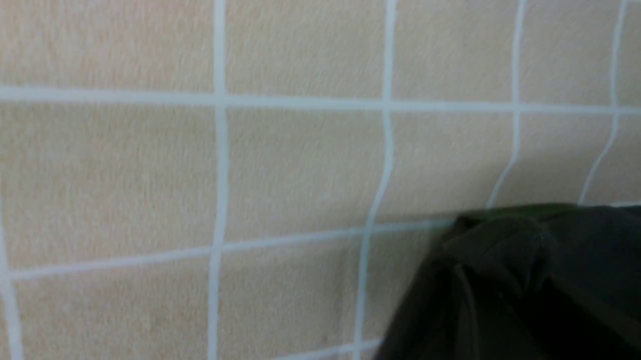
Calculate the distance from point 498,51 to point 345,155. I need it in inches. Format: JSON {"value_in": 2.3}
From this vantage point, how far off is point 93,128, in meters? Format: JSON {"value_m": 0.101}
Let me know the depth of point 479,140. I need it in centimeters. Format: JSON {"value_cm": 14.6}
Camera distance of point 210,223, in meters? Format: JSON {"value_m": 0.118}
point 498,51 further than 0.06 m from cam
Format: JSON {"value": true}
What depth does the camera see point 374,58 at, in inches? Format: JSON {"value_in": 4.9}
